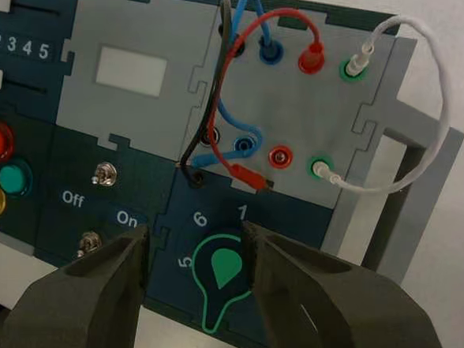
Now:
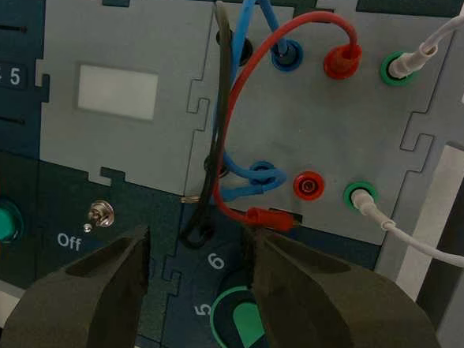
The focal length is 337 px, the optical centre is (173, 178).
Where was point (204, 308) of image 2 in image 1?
[186, 261]
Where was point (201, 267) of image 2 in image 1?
[187, 224]
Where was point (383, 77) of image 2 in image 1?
[342, 74]
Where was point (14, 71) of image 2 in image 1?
[43, 47]
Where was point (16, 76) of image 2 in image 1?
[45, 51]
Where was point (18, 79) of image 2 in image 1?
[46, 54]
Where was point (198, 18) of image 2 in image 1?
[204, 18]
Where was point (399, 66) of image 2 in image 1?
[352, 65]
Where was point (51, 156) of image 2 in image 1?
[67, 122]
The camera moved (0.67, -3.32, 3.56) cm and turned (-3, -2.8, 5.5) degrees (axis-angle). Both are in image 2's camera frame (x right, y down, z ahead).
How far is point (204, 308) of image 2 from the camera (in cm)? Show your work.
Same point in image 1: (186, 261)
Lens distortion: small
Without the rotation = (186, 261) rotated by (3, 2.8, -5.5) degrees = (209, 240)
Disparity in y = 240 - 308 = -68 px
Pixels from centre = 240 - 178 = 62 px
Depth = (focal length × move down - pixels from centre × move ahead) / disparity = (337 × (-3.32) - 62 × 3.56) / (-68) = (-1118.84 - 220.72) / (-68) = -1339.56 / (-68) = 19.7 cm
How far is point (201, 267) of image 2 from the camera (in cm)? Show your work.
Same point in image 1: (187, 224)
Lens distortion: small
Without the rotation = (187, 224) rotated by (3, 2.8, -5.5) degrees = (207, 204)
Disparity in y = 204 - 267 = -63 px
Pixels from centre = 204 - 178 = 26 px
Depth = (focal length × move down - pixels from centre × move ahead) / disparity = (337 × (-3.32) - 26 × 3.56) / (-63) = (-1118.84 - 92.56) / (-63) = -1211.4 / (-63) = 19.2 cm
